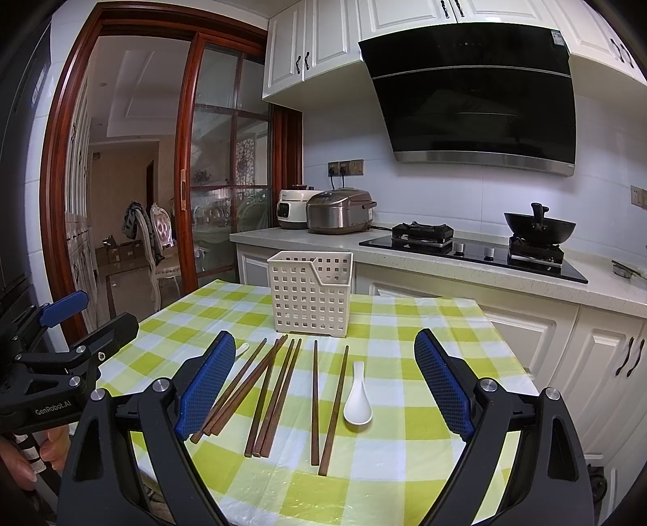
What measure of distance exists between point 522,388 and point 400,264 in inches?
19.31

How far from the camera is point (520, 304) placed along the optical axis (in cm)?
50.8

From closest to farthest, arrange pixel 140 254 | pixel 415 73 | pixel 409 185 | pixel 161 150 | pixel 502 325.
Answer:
pixel 502 325
pixel 415 73
pixel 409 185
pixel 161 150
pixel 140 254

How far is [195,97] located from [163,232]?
7.801 ft

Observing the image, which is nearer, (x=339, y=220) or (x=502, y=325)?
(x=502, y=325)

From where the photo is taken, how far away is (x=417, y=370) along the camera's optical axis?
352 mm

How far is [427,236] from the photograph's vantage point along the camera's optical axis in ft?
2.853

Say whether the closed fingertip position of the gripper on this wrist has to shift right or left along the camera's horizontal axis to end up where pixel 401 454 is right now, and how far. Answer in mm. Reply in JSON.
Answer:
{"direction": "right", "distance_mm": 82}

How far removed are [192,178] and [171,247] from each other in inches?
83.82

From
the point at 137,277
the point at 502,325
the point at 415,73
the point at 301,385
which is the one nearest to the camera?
the point at 301,385

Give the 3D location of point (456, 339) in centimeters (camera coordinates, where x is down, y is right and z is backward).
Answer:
(14.0, 25.6, -42.8)

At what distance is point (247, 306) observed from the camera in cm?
59.7

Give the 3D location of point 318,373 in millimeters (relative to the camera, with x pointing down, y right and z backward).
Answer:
(161, -11, -356)

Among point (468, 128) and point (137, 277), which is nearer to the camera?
point (468, 128)

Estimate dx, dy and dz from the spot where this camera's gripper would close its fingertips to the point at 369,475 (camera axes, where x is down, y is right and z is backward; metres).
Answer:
(0.172, 0.043, -0.055)

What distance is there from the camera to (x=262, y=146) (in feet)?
5.026

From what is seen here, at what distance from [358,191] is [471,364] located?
3.194 feet

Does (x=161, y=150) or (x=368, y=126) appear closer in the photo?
(x=368, y=126)

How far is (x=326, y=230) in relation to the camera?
1.134 m

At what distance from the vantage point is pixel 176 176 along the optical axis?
1.091m

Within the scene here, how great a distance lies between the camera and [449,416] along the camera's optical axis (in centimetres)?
7.2

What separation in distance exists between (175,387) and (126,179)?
5907 millimetres

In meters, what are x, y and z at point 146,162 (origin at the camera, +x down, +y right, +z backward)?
(-2.313, -3.953, -4.102)

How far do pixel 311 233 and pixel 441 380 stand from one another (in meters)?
1.150

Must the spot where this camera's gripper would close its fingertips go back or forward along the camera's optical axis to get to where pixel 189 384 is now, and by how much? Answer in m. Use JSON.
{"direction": "back", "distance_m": 0.055}

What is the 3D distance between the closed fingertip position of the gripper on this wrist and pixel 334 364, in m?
0.276

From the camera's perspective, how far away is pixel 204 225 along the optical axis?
1.305m
